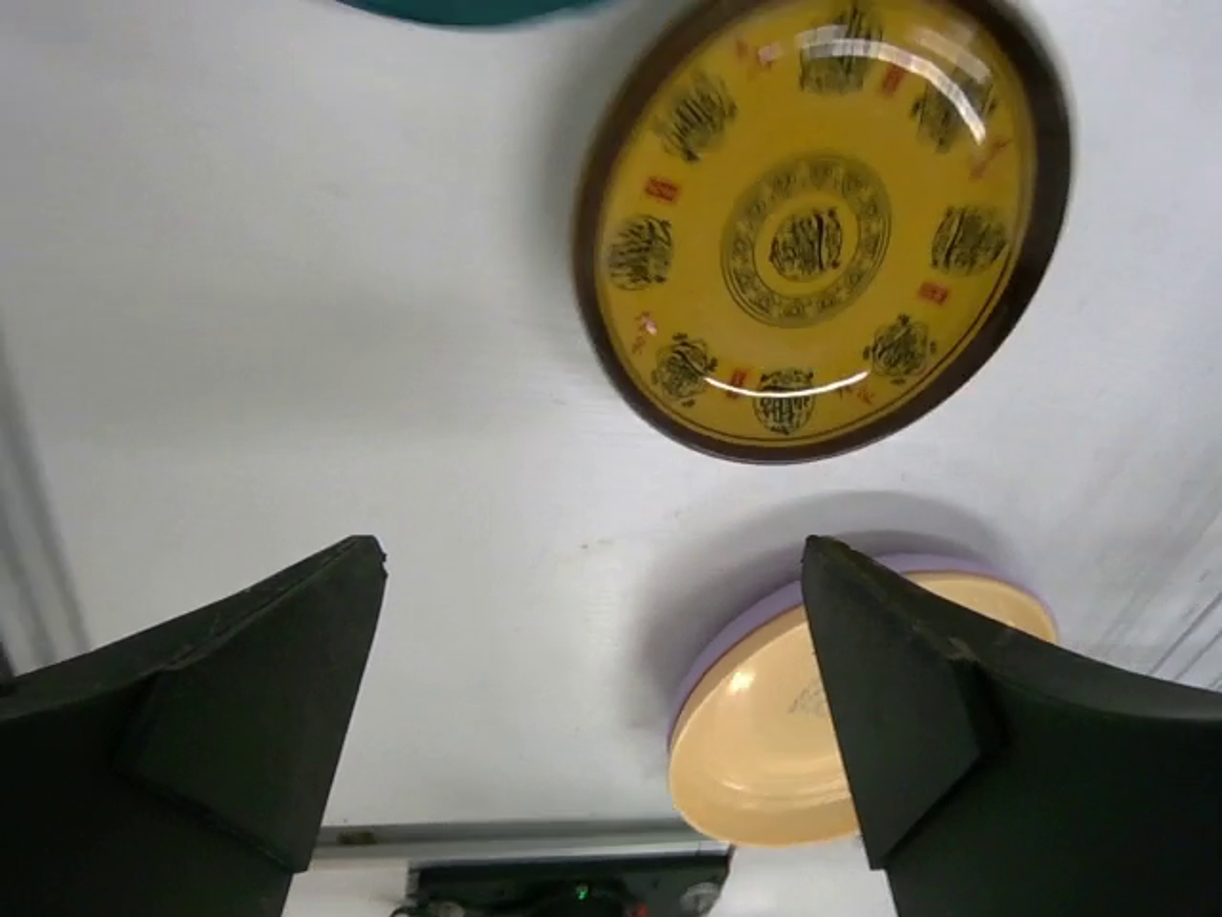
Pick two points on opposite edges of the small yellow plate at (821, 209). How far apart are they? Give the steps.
Physical size ~ 15.4 cm
Edges: (575, 231), (1058, 231)
Apparent size = 1058 - 575 = 483 px
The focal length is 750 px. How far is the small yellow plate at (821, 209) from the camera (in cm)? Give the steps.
Depth = focal length * physical size / apparent size = 750 * 15.4 / 483 = 23.9 cm
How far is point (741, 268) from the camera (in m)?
0.241
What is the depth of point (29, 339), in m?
0.232
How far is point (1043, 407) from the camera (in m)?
0.305
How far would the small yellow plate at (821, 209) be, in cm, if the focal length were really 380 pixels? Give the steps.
Depth = focal length * physical size / apparent size = 380 * 15.4 / 483 = 12.1 cm
